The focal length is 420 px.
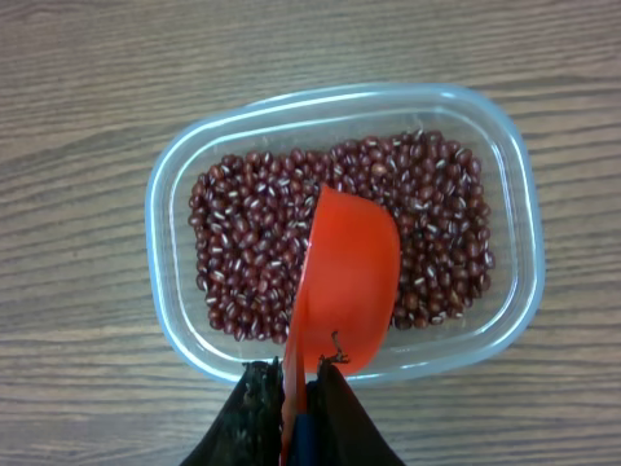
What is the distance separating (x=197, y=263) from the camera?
7.71 inches

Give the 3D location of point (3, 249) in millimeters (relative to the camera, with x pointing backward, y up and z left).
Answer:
(-255, -10, 191)

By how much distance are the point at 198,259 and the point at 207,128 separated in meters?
0.062

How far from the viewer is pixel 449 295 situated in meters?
0.195

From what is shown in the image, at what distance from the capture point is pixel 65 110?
0.255 m

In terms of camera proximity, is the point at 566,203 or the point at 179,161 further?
the point at 566,203

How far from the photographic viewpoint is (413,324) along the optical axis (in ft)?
0.650

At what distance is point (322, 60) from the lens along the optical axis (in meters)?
0.245

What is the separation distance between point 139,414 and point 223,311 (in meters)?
0.106

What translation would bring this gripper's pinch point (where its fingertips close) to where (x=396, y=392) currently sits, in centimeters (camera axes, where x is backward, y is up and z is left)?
(-14.2, -5.5, -5.0)

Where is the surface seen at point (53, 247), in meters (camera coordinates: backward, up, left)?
(-0.253, -0.009, 0.157)

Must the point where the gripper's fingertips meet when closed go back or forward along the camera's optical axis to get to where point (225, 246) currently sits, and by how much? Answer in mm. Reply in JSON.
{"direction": "forward", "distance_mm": 104}

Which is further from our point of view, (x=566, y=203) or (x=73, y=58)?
(x=73, y=58)

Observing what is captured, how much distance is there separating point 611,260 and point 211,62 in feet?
0.832

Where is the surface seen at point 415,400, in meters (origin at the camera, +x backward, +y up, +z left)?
(-0.236, -0.094, -0.059)

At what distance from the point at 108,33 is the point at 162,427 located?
241 mm

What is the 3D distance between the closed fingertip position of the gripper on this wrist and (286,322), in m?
0.105

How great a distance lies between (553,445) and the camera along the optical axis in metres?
0.231

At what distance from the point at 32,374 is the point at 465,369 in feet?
0.840

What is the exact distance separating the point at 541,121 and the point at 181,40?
8.45 inches

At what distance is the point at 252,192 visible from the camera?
0.666ft

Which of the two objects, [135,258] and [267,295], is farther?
[135,258]

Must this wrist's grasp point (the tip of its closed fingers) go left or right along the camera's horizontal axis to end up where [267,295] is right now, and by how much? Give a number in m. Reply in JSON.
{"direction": "left", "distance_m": 0.019}

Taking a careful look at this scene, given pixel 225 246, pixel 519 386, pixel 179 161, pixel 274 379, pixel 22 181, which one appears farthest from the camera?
pixel 22 181

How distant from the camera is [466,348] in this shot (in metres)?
0.166

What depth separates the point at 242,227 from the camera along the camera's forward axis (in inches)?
7.88

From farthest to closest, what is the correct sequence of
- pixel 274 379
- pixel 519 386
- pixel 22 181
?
1. pixel 22 181
2. pixel 519 386
3. pixel 274 379
